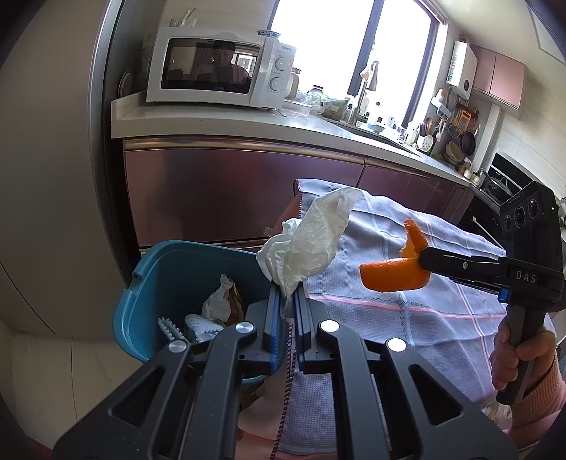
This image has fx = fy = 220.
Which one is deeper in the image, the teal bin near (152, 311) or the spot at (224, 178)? The spot at (224, 178).
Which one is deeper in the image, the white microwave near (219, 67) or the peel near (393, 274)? The white microwave.
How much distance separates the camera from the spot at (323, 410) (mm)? 119 mm.
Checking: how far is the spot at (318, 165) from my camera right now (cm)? 61.5 cm.
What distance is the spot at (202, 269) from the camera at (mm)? 312 mm.
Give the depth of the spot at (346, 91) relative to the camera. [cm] 118.4 cm.
